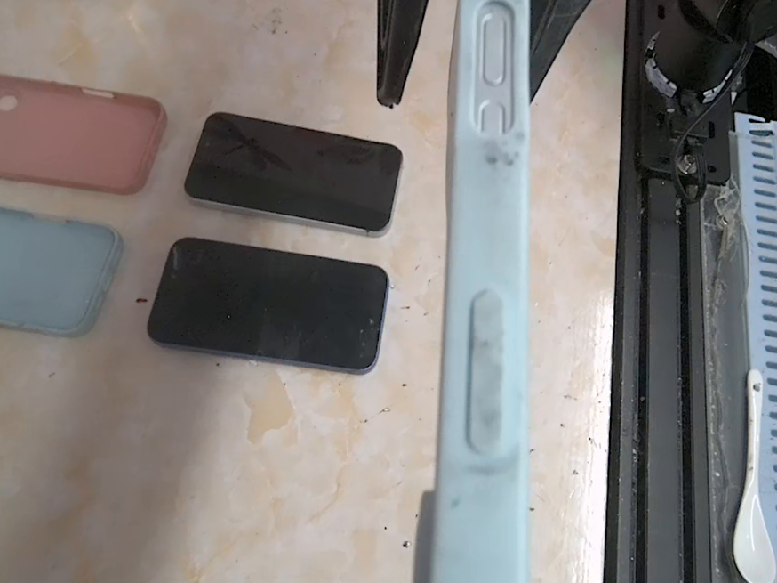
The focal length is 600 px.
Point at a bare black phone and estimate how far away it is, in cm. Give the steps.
Pixel: (240, 300)
Opposite edges: (157, 288), (382, 322)
Span in the image = sqrt((382 - 157)^2 + (322 - 288)^2) = 228 px
True span: about 14.7 cm
Distance from the camera = focal length * true span / span in the image = 600 * 14.7 / 228 = 38.7 cm
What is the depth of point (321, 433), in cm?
37.1
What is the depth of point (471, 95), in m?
0.083
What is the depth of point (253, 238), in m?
0.417
